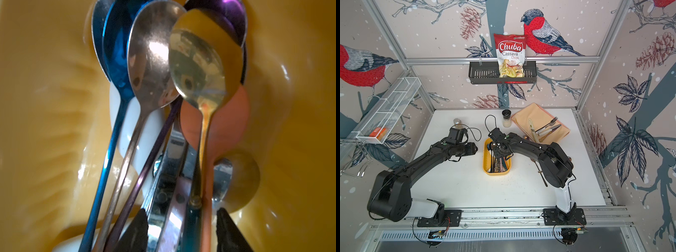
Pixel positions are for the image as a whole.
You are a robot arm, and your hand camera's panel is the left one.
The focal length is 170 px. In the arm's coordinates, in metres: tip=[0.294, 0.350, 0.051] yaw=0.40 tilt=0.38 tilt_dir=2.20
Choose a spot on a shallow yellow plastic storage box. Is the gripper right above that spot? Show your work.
Shallow yellow plastic storage box: at (18, 102)
Spot straight below the gripper: (180, 205)
Gap right in the image ≈ -0.072 m
Gap up in the image ≈ 0.060 m
Image right, in the arm's axes = (cos(yaw), sin(yaw)) = (cos(0.40), sin(0.40)) = (0.921, 0.389)
Image up, in the arm's axes = (-sin(yaw), cos(yaw)) = (-0.389, 0.921)
Move = gap right * image right + gap up * image up = -0.072 * (0.921, 0.389) + 0.060 * (-0.389, 0.921) = (-0.090, 0.027) m
Goal = tip + move = (0.294, 0.350) + (-0.090, 0.027) = (0.204, 0.377) m
Length of the move = sqrt((-0.090)^2 + 0.027^2) = 0.094 m
Lined up (within 0.02 m)? 0.094 >= 0.02, so no
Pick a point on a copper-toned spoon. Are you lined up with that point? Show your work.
Copper-toned spoon: at (149, 50)
Spot straight below the gripper: (180, 205)
Gap right in the image ≈ -0.017 m
Gap up in the image ≈ 0.088 m
Image right, in the arm's axes = (cos(yaw), sin(yaw)) = (cos(0.40), sin(0.40)) = (0.921, 0.389)
Image up, in the arm's axes = (-sin(yaw), cos(yaw)) = (-0.389, 0.921)
Move = gap right * image right + gap up * image up = -0.017 * (0.921, 0.389) + 0.088 * (-0.389, 0.921) = (-0.050, 0.074) m
Goal = tip + move = (0.294, 0.350) + (-0.050, 0.074) = (0.244, 0.424) m
Length of the move = sqrt((-0.050)^2 + 0.074^2) = 0.089 m
Lined up (within 0.02 m)? 0.089 >= 0.02, so no
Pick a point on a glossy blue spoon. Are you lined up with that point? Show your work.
Glossy blue spoon: at (118, 40)
Spot straight below the gripper: (180, 205)
Gap right in the image ≈ -0.035 m
Gap up in the image ≈ 0.093 m
Image right, in the arm's axes = (cos(yaw), sin(yaw)) = (cos(0.40), sin(0.40)) = (0.921, 0.389)
Image up, in the arm's axes = (-sin(yaw), cos(yaw)) = (-0.389, 0.921)
Move = gap right * image right + gap up * image up = -0.035 * (0.921, 0.389) + 0.093 * (-0.389, 0.921) = (-0.068, 0.072) m
Goal = tip + move = (0.294, 0.350) + (-0.068, 0.072) = (0.226, 0.422) m
Length of the move = sqrt((-0.068)^2 + 0.072^2) = 0.099 m
Lined up (within 0.02 m)? 0.099 >= 0.02, so no
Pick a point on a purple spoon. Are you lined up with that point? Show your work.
Purple spoon: at (222, 7)
Spot straight below the gripper: (180, 205)
Gap right in the image ≈ 0.021 m
Gap up in the image ≈ 0.107 m
Image right, in the arm's axes = (cos(yaw), sin(yaw)) = (cos(0.40), sin(0.40)) = (0.921, 0.389)
Image up, in the arm's axes = (-sin(yaw), cos(yaw)) = (-0.389, 0.921)
Move = gap right * image right + gap up * image up = 0.021 * (0.921, 0.389) + 0.107 * (-0.389, 0.921) = (-0.022, 0.107) m
Goal = tip + move = (0.294, 0.350) + (-0.022, 0.107) = (0.272, 0.457) m
Length of the move = sqrt((-0.022)^2 + 0.107^2) = 0.109 m
Lined up (within 0.02 m)? 0.109 >= 0.02, so no
